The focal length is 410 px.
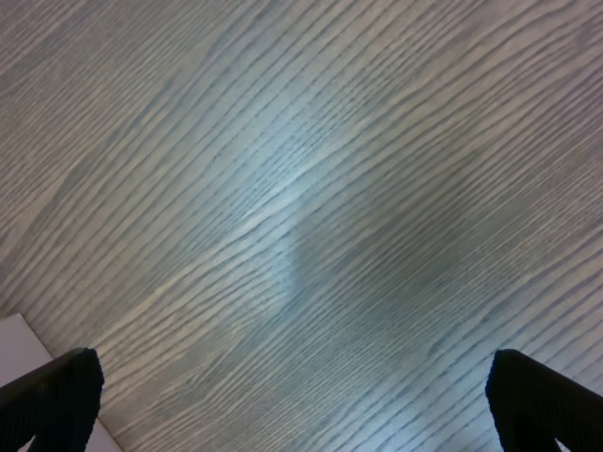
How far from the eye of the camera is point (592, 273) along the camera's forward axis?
0.299 metres

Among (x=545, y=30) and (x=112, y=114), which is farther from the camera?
(x=112, y=114)

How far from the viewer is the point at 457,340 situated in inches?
12.25

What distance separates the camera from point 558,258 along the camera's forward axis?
30.0cm

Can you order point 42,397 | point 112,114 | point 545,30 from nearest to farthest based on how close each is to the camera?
point 42,397 → point 545,30 → point 112,114

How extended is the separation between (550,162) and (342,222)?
155mm

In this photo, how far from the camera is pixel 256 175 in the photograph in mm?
314

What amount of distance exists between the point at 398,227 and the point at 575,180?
0.128m

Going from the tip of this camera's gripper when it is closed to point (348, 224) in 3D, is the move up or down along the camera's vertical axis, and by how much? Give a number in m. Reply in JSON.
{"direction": "up", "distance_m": 0.036}

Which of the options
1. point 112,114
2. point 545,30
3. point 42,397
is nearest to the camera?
point 42,397

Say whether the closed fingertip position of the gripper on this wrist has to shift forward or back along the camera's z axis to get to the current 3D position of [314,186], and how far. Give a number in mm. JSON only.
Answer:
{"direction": "forward", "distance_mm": 216}

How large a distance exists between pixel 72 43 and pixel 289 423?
353mm

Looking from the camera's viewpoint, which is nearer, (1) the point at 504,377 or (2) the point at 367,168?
(1) the point at 504,377

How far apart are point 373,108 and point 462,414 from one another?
0.795 feet

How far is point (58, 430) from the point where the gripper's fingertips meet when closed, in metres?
0.049

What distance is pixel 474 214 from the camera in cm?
30.3

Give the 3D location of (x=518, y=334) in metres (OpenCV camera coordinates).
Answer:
(0.161, 0.081, 0.307)

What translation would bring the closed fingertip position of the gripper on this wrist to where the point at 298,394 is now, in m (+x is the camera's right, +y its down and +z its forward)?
(0.001, 0.100, 0.230)

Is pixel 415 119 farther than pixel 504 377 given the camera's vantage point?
Yes

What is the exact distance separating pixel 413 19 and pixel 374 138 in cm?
8.9

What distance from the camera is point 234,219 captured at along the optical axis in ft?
1.045

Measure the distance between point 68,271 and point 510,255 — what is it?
35.0 centimetres

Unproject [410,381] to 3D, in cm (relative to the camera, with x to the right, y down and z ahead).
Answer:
(8.4, 12.0, 31.7)

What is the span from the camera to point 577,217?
0.975 ft

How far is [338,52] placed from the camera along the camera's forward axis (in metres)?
0.302

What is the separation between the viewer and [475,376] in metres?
0.312

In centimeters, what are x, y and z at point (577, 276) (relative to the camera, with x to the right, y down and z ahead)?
(20.0, 3.7, 30.0)
